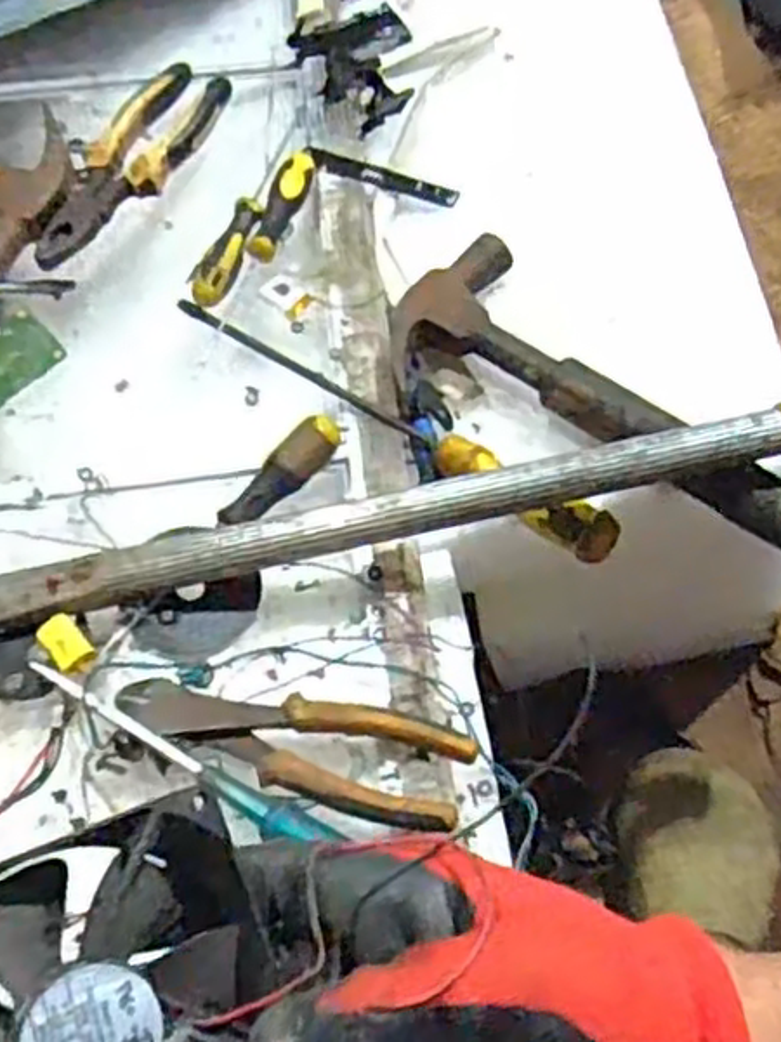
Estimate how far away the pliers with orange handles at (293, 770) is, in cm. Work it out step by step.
Edge pixels: (115, 699), (452, 805)
Physical size ~ 17.0 cm
Size in the image = sqrt((452 - 115)**2 + (805 - 699)**2) = 353 px
Focal length ~ 1060 px
Depth = focal length * physical size / size in the image = 1060 * 17.0 / 353 = 51.0 cm
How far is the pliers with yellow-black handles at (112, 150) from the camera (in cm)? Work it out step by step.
Edge pixels: (220, 75), (46, 271)
Physical size ~ 17.2 cm
Size in the image = sqrt((220 - 46)**2 + (271 - 75)**2) = 262 px
Depth = focal length * physical size / size in the image = 1060 * 17.2 / 262 = 69.6 cm
